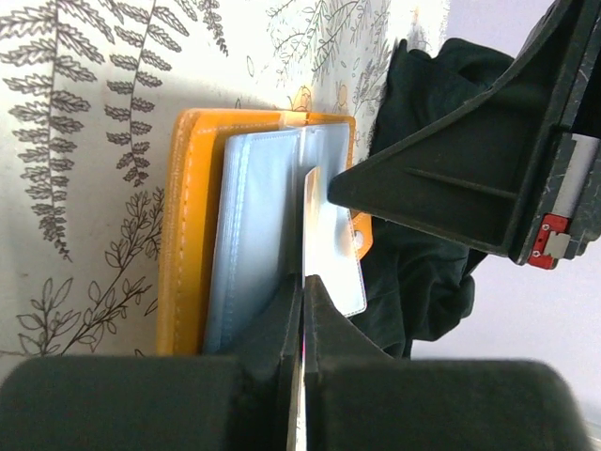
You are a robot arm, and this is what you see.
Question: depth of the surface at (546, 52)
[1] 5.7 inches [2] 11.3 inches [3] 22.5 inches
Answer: [1]

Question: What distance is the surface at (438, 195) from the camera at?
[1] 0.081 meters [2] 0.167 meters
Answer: [2]

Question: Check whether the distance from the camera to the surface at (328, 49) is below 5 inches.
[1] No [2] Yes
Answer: [1]

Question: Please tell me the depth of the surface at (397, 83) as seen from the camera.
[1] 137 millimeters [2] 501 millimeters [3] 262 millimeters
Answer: [3]

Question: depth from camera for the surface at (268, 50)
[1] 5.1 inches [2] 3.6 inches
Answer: [1]

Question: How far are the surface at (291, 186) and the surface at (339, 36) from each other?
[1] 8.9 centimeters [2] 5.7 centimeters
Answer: [1]

